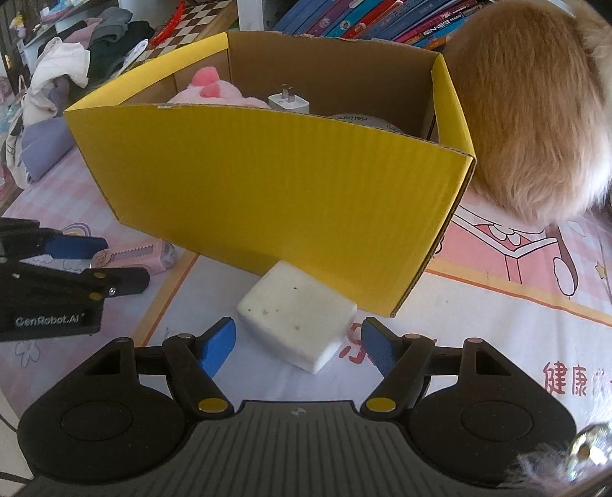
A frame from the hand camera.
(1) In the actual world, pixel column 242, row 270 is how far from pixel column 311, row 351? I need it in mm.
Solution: ~82 millimeters.
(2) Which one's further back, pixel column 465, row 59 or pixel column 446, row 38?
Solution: Pixel column 446, row 38.
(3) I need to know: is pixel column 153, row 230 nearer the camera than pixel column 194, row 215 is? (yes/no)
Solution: No.
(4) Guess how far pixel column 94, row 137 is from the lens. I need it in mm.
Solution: ~138 millimeters.
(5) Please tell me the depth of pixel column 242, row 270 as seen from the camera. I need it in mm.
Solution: ~191 millimeters.
